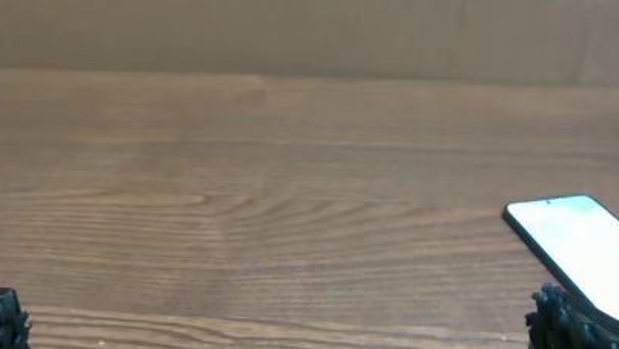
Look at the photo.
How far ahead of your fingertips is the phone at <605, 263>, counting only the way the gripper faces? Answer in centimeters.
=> 18.7 cm
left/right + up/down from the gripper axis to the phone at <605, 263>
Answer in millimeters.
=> right: 224 mm, down: 143 mm
